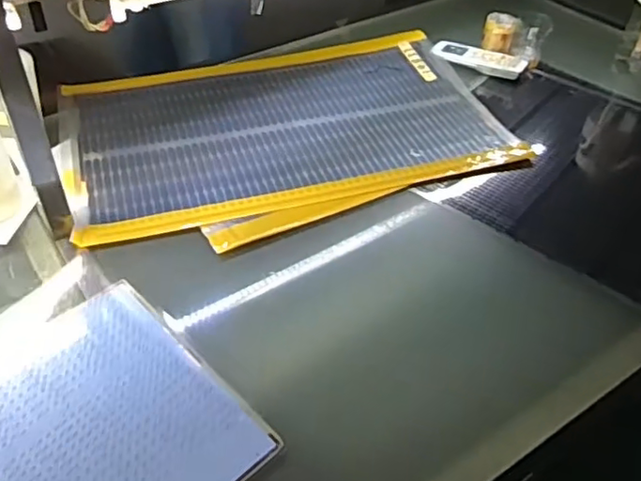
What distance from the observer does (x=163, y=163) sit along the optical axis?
0.850m

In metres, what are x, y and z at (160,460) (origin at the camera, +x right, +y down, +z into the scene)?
(-0.140, 0.194, 0.520)

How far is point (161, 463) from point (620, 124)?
109.1cm

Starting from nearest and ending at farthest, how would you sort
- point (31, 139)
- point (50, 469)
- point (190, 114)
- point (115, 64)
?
point (50, 469) < point (31, 139) < point (190, 114) < point (115, 64)

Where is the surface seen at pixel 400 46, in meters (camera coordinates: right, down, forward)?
(0.147, -0.359, 1.124)

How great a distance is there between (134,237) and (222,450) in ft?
1.034

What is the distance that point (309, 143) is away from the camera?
0.898 meters

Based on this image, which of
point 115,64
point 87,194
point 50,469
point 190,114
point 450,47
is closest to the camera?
point 50,469

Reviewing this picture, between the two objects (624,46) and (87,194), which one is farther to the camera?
(624,46)

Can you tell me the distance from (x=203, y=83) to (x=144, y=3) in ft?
1.346

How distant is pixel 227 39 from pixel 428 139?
0.666 m

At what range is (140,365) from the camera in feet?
1.936

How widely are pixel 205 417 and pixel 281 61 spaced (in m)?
0.722

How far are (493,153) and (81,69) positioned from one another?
3.930ft

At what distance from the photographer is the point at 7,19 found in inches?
22.14

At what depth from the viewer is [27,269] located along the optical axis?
696 millimetres

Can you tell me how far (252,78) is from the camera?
3.371 ft

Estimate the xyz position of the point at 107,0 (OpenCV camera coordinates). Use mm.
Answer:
(-214, -242, 591)

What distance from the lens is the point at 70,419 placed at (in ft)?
1.798

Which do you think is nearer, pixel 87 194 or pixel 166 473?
pixel 166 473

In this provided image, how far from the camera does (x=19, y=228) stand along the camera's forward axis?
730 mm

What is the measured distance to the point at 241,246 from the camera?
733mm
